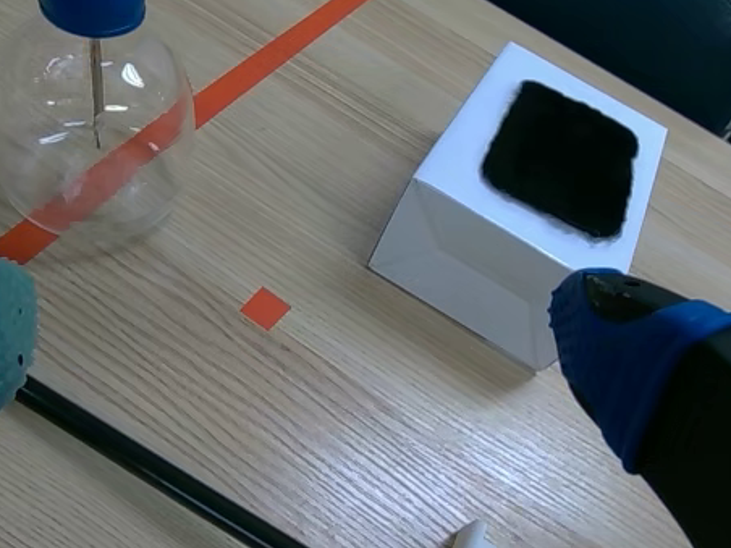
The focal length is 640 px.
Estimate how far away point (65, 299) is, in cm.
30.2
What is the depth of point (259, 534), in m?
0.243
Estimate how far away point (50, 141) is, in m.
0.262
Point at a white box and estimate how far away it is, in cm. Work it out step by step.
Position in the image: (479, 256)
Edges: (433, 146), (628, 267)
Size in pixels = sqrt((628 - 433)^2 + (267 - 146)^2) = 229 px
Real size: about 11.1 cm
Depth = focal length * real size / size in pixels = 640 * 11.1 / 229 = 31.0 cm
